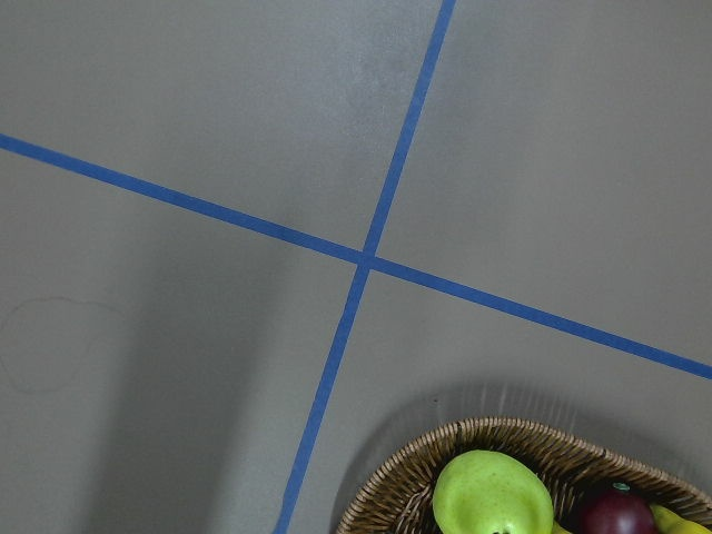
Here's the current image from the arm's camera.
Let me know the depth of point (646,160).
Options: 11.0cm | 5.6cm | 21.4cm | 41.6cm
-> 41.6cm
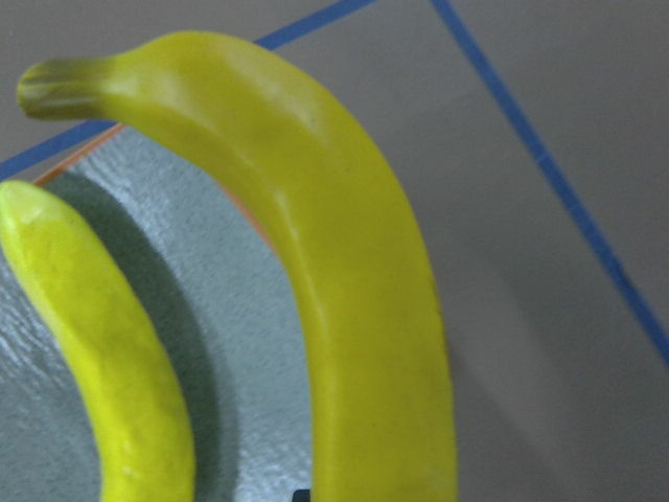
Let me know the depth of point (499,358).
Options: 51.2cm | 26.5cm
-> 26.5cm
